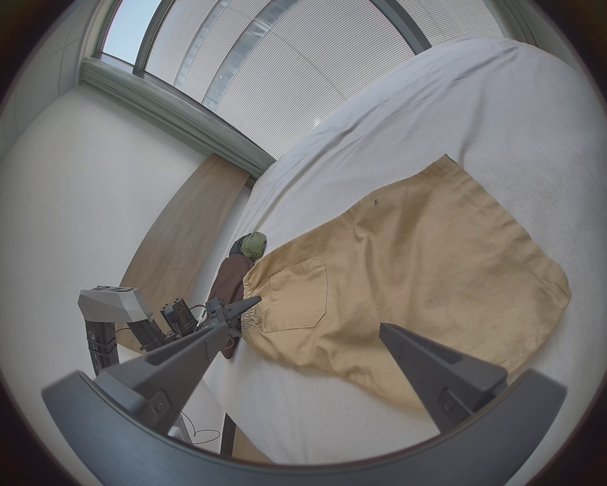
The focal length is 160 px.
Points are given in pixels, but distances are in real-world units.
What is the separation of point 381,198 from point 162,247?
43.03 inches

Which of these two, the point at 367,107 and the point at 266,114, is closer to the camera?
the point at 367,107

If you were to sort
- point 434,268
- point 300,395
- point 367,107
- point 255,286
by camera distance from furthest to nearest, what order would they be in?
point 367,107 > point 255,286 > point 300,395 > point 434,268

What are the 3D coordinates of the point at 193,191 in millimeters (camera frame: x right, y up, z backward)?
(-785, 370, -1010)

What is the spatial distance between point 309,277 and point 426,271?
18.4 centimetres

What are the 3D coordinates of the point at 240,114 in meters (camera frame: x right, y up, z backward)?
(-0.484, 0.997, -1.023)

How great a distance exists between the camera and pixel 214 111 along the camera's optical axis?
100.7cm

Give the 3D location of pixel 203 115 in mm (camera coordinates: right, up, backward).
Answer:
(-751, 965, -923)

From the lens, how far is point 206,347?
6.5 centimetres

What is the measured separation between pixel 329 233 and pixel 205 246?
0.953 m

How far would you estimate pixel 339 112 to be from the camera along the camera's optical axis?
74.4cm

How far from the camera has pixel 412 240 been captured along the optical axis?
192mm

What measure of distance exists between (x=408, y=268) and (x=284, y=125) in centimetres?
132.4

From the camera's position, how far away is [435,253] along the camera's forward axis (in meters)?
0.163

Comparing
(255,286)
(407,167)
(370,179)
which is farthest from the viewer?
(255,286)

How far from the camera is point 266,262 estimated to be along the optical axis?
34.6 cm

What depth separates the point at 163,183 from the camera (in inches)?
36.11

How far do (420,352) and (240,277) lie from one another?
516 millimetres

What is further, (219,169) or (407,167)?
(219,169)

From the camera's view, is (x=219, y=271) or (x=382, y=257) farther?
(x=219, y=271)

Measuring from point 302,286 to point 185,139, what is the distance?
5.250 ft

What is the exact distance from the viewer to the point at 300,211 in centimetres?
47.3

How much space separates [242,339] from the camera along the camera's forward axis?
38.2cm
